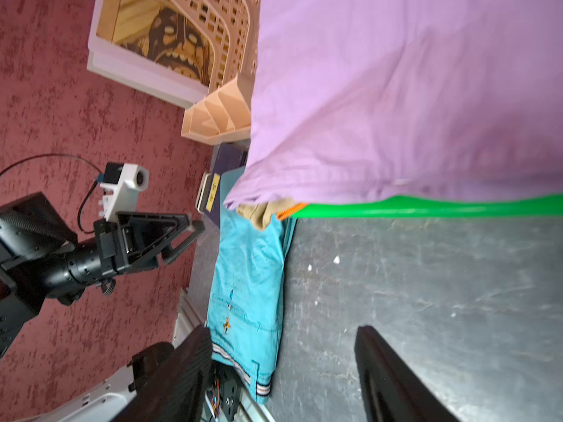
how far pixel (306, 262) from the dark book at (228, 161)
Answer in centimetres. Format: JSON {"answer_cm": 34.2}
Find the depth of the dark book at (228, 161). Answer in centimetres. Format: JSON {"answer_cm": 58.6}
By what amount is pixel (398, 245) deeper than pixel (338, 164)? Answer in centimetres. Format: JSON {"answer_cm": 9.6}
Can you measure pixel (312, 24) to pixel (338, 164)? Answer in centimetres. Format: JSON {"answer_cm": 16.5}
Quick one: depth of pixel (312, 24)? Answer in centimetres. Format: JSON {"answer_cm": 23.4}
